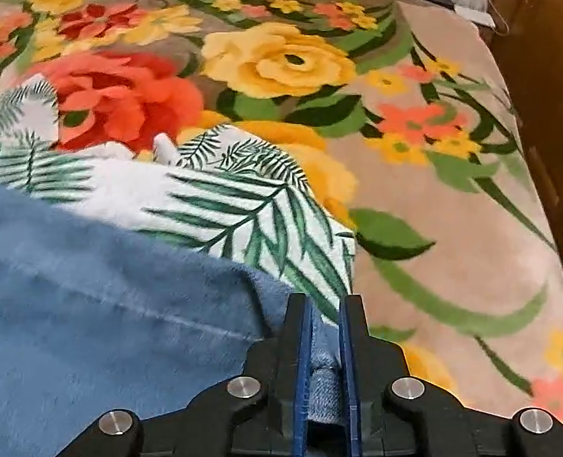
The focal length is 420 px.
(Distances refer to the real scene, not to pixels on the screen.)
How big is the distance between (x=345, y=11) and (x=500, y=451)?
105.5 cm

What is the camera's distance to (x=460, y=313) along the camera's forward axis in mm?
475

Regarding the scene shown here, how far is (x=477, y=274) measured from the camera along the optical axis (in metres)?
0.514

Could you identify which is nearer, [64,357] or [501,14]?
[64,357]

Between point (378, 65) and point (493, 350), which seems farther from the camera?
point (378, 65)

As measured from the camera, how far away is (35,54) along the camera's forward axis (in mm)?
692

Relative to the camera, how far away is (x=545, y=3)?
110.6cm

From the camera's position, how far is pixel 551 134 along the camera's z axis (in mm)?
1146

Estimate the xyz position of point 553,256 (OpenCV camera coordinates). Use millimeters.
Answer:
(430, 50, 554)

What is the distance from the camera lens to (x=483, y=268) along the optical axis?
1.714ft

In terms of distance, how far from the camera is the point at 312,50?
2.559 ft

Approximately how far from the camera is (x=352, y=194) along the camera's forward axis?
1.847 ft

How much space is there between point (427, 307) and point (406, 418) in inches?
17.24

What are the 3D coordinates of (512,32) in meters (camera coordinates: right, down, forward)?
(0.927, -0.794, 1.343)

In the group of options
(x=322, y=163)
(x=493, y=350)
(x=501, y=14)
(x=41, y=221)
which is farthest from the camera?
(x=501, y=14)

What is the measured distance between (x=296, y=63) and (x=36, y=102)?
1.569 feet

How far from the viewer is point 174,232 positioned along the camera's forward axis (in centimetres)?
19.8

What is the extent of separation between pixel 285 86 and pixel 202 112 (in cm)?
16.3

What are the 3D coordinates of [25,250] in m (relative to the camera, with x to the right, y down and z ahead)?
(-0.122, 0.012, 0.169)

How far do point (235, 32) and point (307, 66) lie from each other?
18.6 cm

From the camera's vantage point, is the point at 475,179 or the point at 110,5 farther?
the point at 110,5

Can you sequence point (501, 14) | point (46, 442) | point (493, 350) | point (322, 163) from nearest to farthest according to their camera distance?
point (46, 442), point (493, 350), point (322, 163), point (501, 14)

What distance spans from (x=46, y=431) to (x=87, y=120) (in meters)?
0.553
